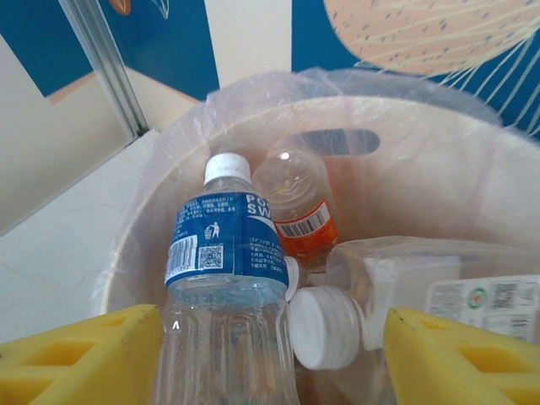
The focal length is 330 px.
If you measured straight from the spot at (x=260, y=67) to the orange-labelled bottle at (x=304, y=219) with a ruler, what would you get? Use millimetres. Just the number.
246
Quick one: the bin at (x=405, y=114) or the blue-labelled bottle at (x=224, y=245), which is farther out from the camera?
bin
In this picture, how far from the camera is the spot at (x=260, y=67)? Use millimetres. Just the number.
397
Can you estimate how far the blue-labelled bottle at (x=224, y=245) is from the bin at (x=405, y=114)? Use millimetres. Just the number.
160
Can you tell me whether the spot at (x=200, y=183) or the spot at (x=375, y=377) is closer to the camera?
spot at (x=375, y=377)
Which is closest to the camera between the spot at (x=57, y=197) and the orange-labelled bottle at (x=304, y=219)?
orange-labelled bottle at (x=304, y=219)
